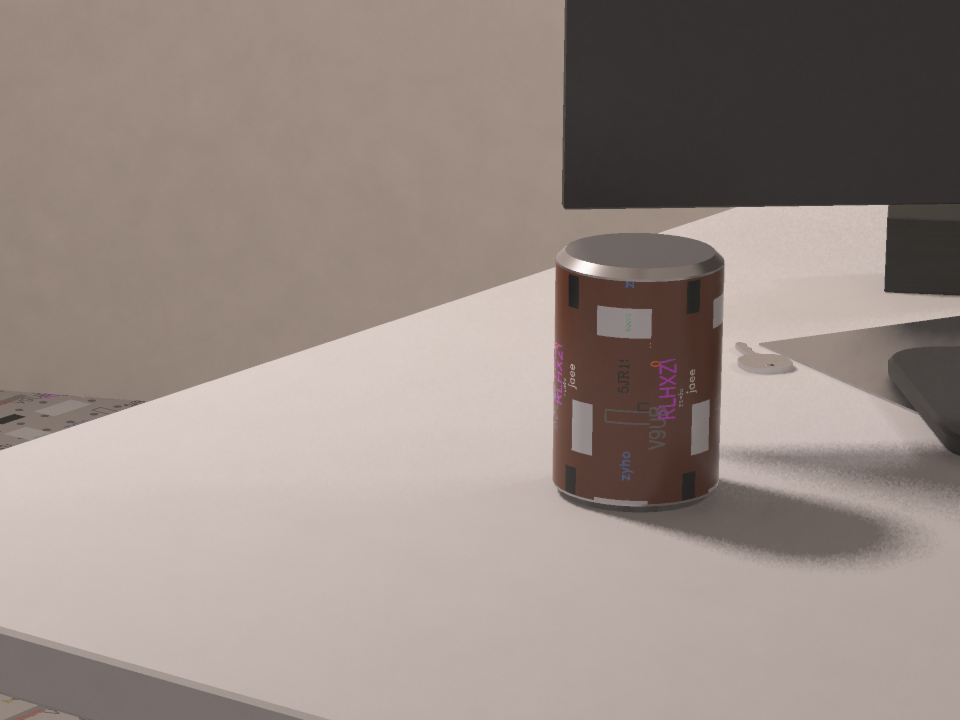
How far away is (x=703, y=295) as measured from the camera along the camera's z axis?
1519 mm

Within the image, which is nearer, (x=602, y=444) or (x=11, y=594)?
(x=11, y=594)

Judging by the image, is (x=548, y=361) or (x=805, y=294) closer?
(x=548, y=361)

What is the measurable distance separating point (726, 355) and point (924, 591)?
0.368 metres

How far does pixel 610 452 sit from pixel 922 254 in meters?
0.433

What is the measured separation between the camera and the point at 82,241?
4.723m

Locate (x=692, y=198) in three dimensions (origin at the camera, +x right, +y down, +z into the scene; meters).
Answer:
(0.099, -0.076, 1.644)

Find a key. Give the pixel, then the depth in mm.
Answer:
(762, 361), 1768 mm

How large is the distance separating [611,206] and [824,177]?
3.99 inches

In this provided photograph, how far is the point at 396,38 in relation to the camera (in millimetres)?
4548

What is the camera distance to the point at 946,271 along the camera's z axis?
191.0cm

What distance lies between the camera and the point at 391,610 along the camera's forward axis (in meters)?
1.412

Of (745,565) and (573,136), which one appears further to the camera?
(573,136)

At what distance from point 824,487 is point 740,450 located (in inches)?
2.57

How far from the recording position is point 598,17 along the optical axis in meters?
1.616

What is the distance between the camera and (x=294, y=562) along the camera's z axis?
1469 millimetres

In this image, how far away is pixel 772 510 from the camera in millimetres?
1543

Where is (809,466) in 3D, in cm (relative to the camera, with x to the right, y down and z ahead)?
(15.1, 4.9, 160.6)
